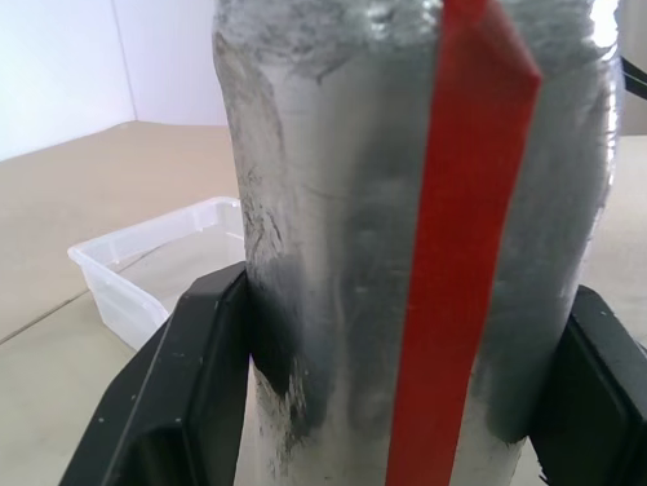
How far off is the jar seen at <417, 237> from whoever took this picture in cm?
5.7 cm

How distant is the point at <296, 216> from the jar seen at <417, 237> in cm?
1.5 cm

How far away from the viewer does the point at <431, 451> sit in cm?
7.1 cm

